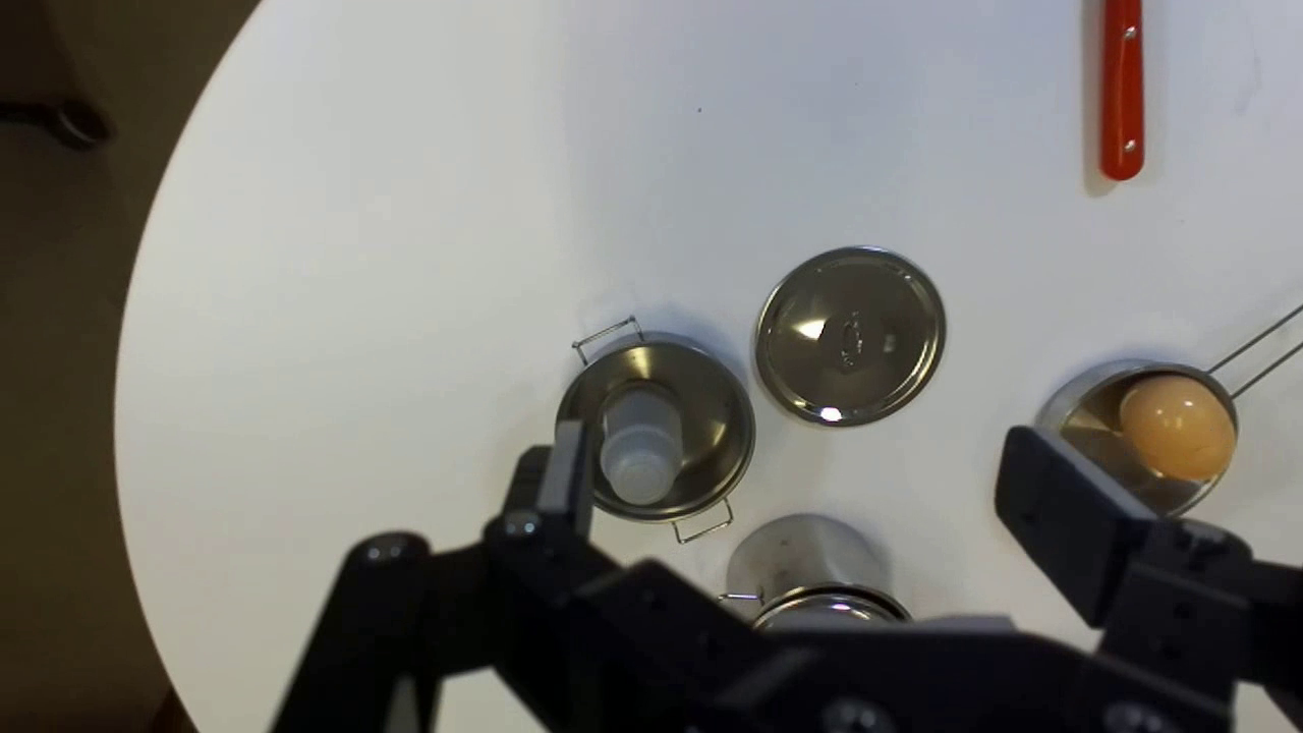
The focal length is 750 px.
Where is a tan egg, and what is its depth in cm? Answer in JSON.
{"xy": [1179, 428], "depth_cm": 36.8}
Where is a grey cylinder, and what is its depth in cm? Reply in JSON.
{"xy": [643, 454], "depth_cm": 33.1}
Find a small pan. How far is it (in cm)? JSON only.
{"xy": [1101, 419], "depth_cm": 39.1}
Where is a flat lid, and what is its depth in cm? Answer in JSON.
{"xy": [853, 331], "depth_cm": 38.8}
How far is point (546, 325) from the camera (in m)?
0.388
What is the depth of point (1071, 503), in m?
0.135
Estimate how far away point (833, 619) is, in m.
0.362
